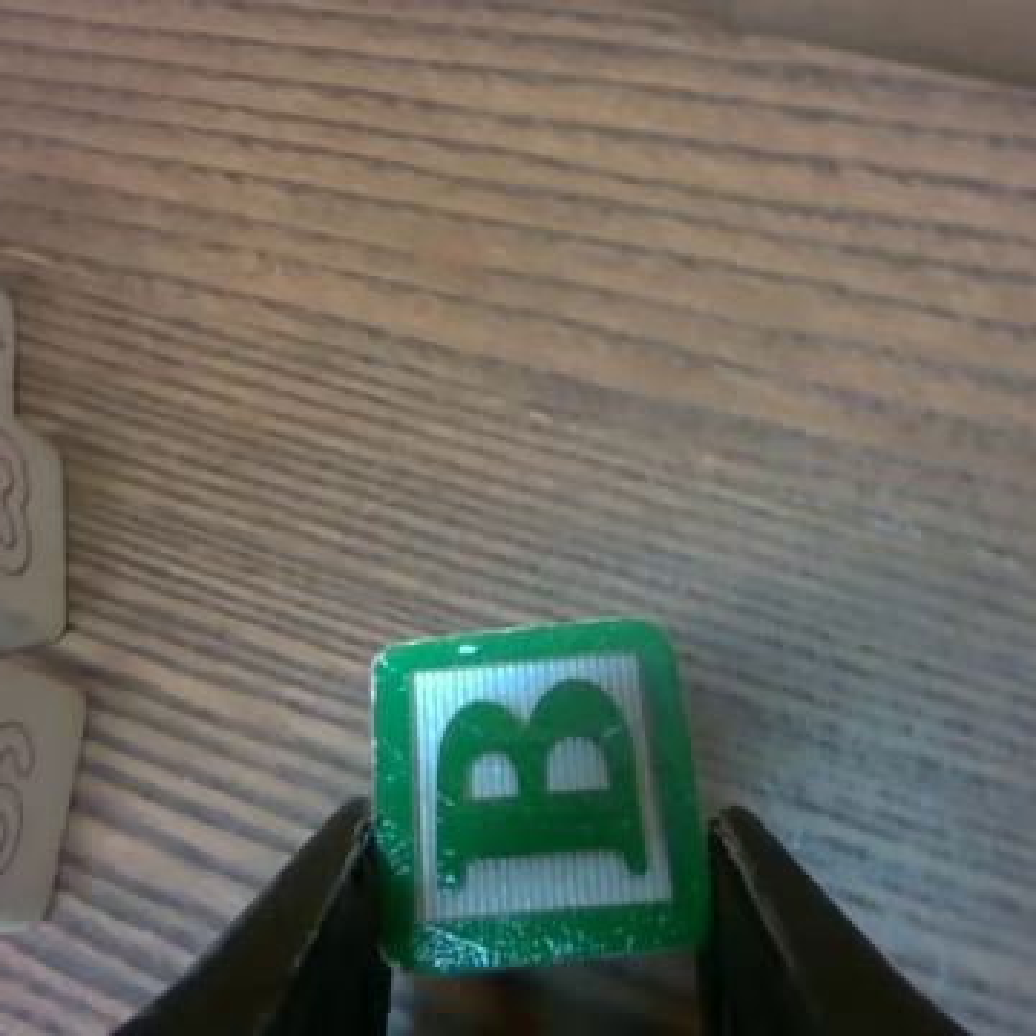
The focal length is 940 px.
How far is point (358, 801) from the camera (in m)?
0.092
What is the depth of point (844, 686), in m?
0.118
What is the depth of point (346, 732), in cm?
12.0
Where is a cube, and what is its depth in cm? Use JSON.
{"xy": [536, 801], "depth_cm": 8.4}
